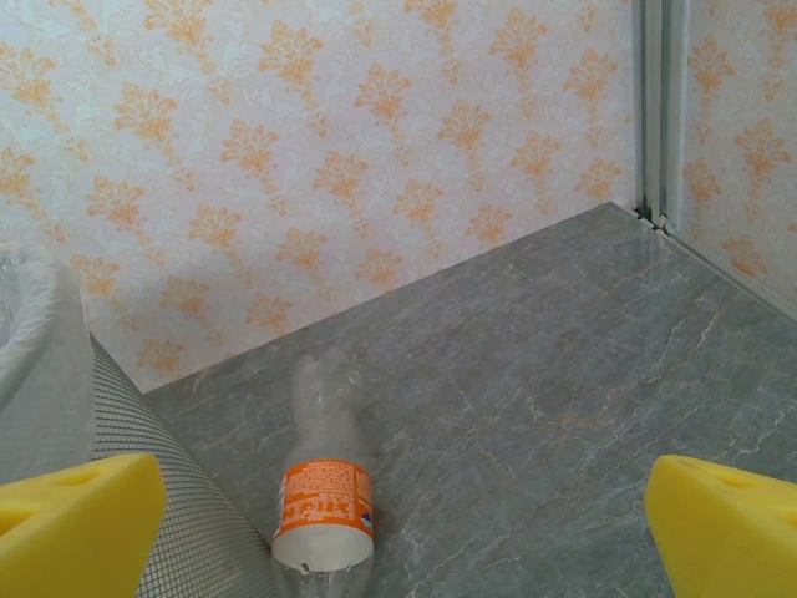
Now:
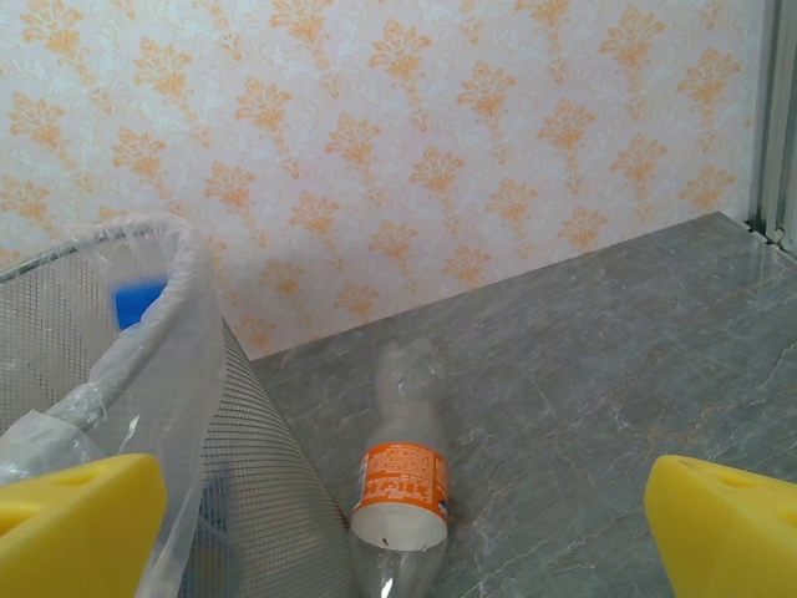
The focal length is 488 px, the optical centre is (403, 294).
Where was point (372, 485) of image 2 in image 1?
[291, 509]
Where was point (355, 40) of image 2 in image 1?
[242, 43]
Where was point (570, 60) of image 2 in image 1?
[463, 61]
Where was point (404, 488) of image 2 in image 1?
[323, 508]
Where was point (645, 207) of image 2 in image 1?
[545, 201]
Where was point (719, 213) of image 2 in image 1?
[611, 203]
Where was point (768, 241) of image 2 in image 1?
[655, 226]
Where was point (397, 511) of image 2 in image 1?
[318, 532]
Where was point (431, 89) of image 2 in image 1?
[327, 92]
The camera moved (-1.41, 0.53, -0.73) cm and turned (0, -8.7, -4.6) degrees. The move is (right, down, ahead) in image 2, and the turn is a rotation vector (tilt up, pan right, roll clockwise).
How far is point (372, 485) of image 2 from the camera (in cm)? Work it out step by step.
Match in image 1: (291, 509)
Lens distortion: small
With the camera's turn undone = (291, 509) rotated by (0, 8.7, 4.6) degrees = (351, 497)
Shift in x = 351 − 372 = -21 px
Pixels from centre = 351 − 403 = -52 px
Depth = (focal length × move right − pixels from centre × move ahead) / shift = (488 × (-1.41) − (-52) × (-0.73)) / (-21) = (-688.08 − 37.96) / (-21) = -726.04 / (-21) = 34.6 cm
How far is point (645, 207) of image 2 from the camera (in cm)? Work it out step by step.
Match in image 1: (545, 201)
Lens distortion: small
With the camera's turn undone = (545, 201) rotated by (0, 8.7, 4.6) degrees = (637, 211)
Shift in x = 637 − 645 = -8 px, too small to triangulate
Estimated depth ≈ 56.1 cm
